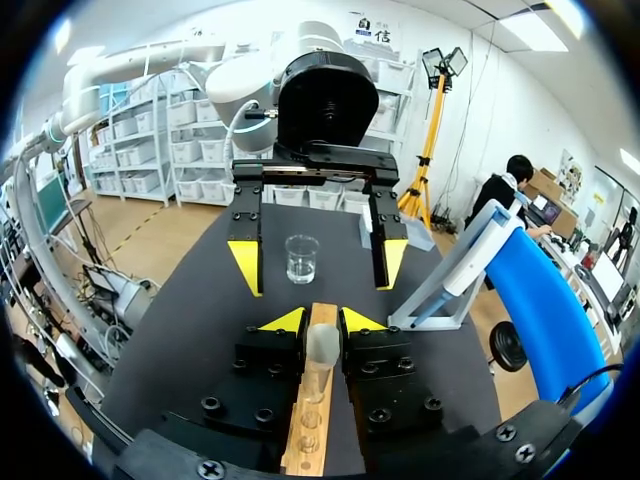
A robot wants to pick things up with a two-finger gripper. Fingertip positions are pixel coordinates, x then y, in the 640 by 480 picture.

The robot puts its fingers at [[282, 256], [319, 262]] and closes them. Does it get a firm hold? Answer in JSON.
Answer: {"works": true}

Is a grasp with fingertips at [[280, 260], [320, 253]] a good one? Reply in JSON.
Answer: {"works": true}

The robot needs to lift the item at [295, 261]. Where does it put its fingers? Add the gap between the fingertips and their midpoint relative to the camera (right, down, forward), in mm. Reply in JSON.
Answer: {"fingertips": [[280, 256], [322, 258]], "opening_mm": 84, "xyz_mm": [-46, 49, 423]}

